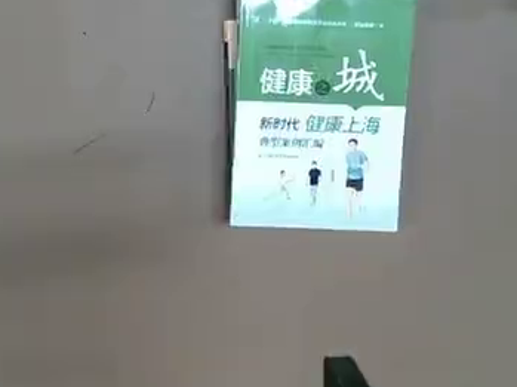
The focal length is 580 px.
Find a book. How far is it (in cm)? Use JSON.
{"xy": [323, 68], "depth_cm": 56.3}
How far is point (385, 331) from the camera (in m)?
0.65
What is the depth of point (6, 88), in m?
0.59
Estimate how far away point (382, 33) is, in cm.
55.8
